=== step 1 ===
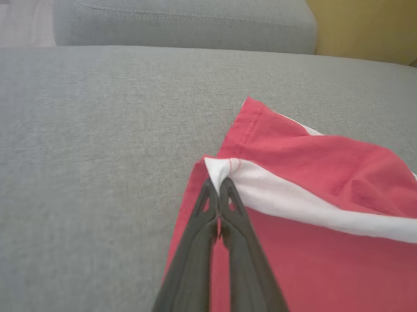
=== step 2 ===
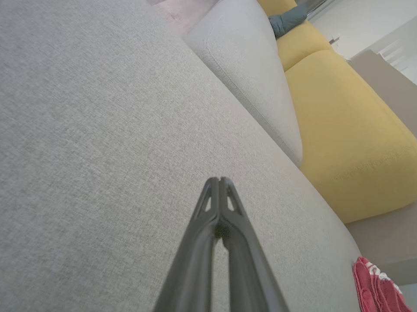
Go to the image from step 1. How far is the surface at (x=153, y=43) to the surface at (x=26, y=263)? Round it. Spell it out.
fifteen inches

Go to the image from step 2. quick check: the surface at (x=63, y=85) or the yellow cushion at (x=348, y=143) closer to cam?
the surface at (x=63, y=85)

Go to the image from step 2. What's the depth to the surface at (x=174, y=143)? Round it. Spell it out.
nine inches

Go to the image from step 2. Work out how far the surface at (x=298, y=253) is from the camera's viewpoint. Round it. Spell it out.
twelve inches

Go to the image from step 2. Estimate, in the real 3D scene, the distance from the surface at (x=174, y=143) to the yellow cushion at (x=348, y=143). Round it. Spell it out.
thirty inches

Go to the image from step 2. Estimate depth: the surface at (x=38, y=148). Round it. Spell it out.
five inches

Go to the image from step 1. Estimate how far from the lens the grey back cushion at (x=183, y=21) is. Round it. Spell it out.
fifteen inches

